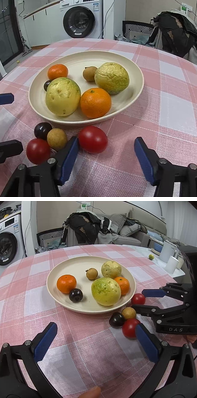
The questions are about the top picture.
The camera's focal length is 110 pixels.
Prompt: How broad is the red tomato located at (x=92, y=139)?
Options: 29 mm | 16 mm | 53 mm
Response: 29 mm

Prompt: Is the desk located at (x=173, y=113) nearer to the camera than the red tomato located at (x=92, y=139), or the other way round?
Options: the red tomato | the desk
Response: the red tomato

